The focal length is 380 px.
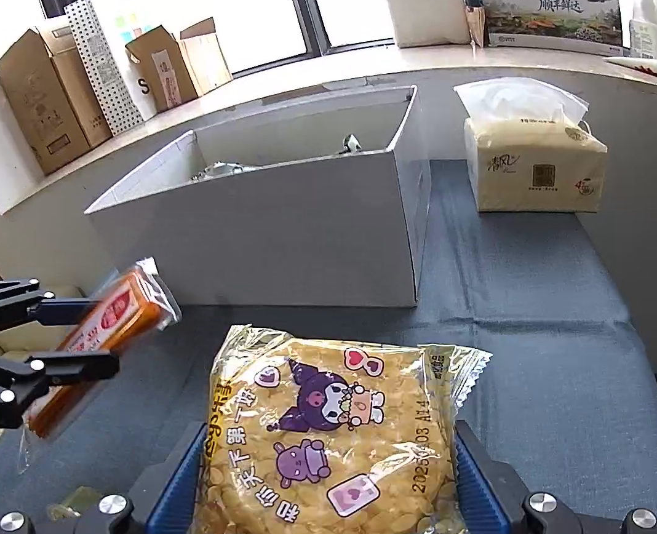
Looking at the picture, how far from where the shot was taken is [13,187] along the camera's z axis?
2.386ft

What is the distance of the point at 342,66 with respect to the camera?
22.63 inches

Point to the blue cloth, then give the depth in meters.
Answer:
(547,395), 0.187 meters

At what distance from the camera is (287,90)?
46.8 cm

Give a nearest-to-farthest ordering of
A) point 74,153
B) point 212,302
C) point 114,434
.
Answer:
point 114,434
point 212,302
point 74,153

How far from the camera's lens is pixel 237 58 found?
3.176 feet

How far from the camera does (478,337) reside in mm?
236

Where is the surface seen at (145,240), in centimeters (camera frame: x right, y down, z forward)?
(-15.8, -2.7, 30.3)

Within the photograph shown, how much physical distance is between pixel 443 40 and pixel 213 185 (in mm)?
682

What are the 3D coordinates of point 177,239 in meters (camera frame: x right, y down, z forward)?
(-0.122, -0.026, 0.291)

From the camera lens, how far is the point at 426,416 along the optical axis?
102 millimetres

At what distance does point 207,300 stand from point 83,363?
16.0 centimetres

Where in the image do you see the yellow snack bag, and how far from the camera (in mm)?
(332,451), 94 mm

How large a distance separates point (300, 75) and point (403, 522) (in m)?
0.66

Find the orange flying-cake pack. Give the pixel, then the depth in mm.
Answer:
(117, 328), 189 mm

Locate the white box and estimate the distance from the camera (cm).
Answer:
(270,223), 25.9 cm

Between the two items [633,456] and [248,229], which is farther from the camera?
[248,229]

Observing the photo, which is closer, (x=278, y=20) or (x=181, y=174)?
(x=181, y=174)

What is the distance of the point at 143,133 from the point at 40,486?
0.57m

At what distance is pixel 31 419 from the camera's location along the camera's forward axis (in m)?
0.17

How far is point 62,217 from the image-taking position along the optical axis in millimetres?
661
